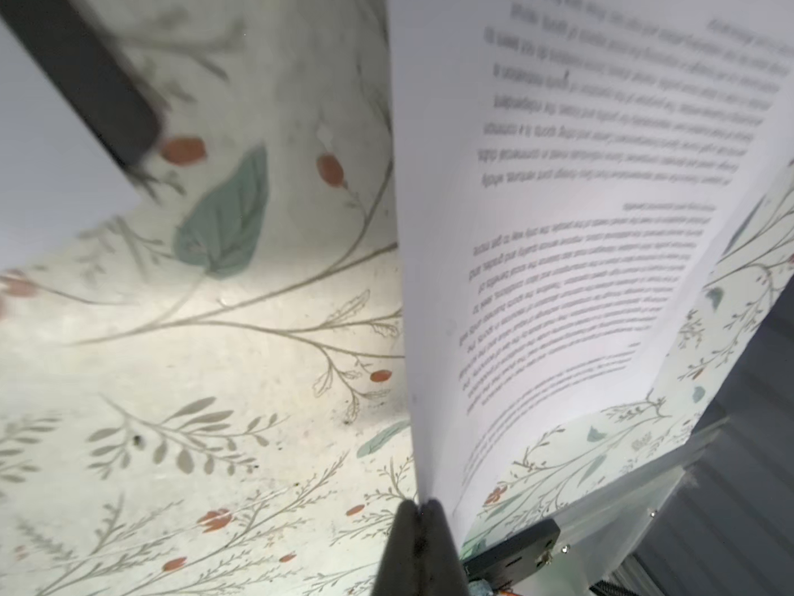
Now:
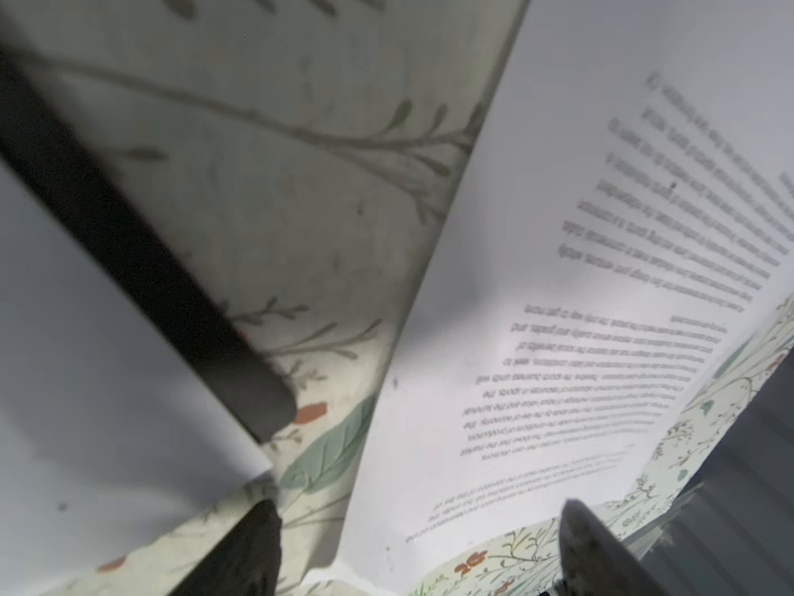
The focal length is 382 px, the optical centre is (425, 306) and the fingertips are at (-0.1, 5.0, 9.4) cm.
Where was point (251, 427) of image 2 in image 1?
[106, 141]
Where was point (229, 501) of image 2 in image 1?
[113, 259]
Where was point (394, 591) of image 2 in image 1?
[358, 459]
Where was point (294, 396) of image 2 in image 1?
[156, 115]
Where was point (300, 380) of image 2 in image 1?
[159, 92]
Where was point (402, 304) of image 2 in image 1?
[278, 12]
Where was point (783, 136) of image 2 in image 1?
out of view
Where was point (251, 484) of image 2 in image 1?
[133, 240]
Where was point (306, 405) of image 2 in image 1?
[176, 136]
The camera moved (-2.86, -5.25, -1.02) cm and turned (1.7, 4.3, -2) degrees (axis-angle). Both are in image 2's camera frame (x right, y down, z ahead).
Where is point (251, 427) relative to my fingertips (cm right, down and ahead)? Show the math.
In image 1: (106, 141)
Lens distortion: small
Without the rotation = (106, 141) rotated by (-1.7, -4.3, 2) degrees = (65, 131)
Parallax in y = 131 - 427 = -296 px
Pixels from centre = 131 - 306 = -175 px
Depth = (focal length * move down - pixels from centre * move ahead) / parallax = (382 * (-5.25) - (-175) * (-1.02)) / (-296) = (-2005.5 - 178.5) / (-296) = -2184 / (-296) = 7.4 cm
Right of the camera = (x - centre x) * depth / focal length = (251 - 425) * 7.4 / 382 = -3.4 cm
Down from the camera = (y - centre y) * depth / focal length = (427 - 306) * 7.4 / 382 = 2.3 cm
Offset = (right, down, depth) - fingertips = (-3.4, 2.3, 7.4) - (-0.1, 5.0, 9.4) = (-3.3, -2.7, -2.0) cm
Between the fingers? no
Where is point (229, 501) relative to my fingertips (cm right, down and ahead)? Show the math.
In image 1: (113, 259)
Lens distortion: small
Without the rotation = (113, 259) rotated by (-1.7, -4.3, 2) degrees = (65, 256)
Parallax in y = 256 - 501 = -245 px
Pixels from centre = 256 - 306 = -50 px
Depth = (focal length * move down - pixels from centre * move ahead) / parallax = (382 * (-5.25) - (-50) * (-1.02)) / (-245) = (-2005.5 - 51) / (-245) = -2056.5 / (-245) = 8.4 cm
Right of the camera: about -4.3 cm
Down from the camera: about 4.0 cm
Offset = (right, down, depth) - fingertips = (-4.3, 4.0, 8.4) - (-0.1, 5.0, 9.4) = (-4.2, -1.0, -1.0) cm
Between the fingers? maybe
